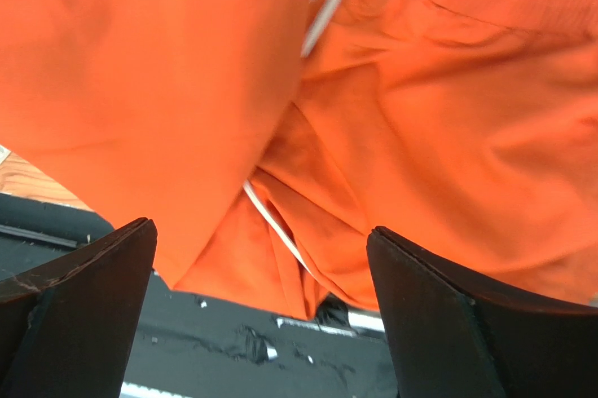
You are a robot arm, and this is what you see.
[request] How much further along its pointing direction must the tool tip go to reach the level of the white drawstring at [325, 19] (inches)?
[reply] 4.1 in
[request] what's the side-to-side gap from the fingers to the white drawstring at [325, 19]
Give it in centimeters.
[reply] Right: 3.3 cm
